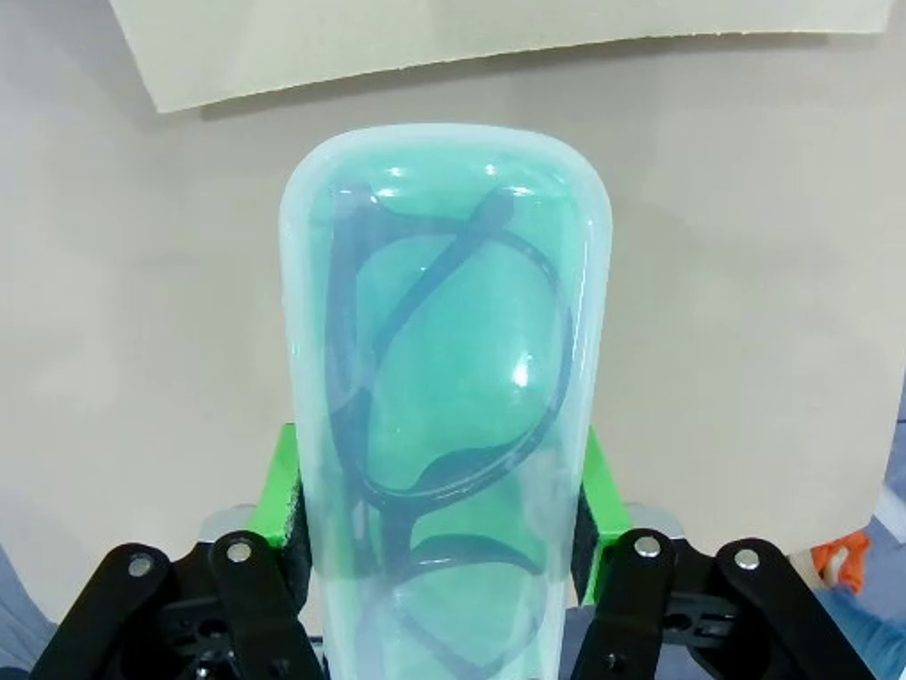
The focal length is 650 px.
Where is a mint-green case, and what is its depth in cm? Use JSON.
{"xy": [443, 265], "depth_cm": 11.1}
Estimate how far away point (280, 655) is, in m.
0.07
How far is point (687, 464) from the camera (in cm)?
34.9
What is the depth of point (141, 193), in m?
0.28
